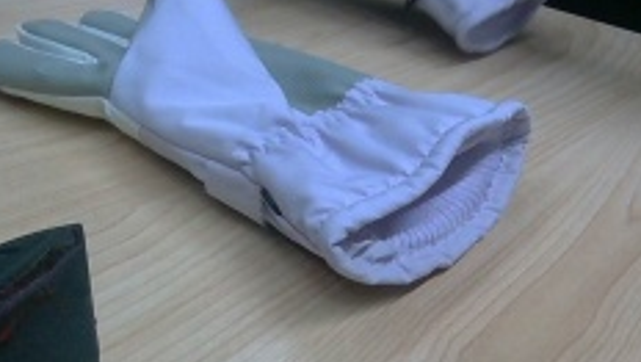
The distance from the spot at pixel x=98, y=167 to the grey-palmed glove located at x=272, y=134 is 8.2 cm.
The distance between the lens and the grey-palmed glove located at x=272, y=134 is 20.5 cm.
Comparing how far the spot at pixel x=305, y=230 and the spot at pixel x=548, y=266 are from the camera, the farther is the spot at pixel x=548, y=266.
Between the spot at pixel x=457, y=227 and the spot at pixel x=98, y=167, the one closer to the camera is the spot at pixel x=457, y=227.
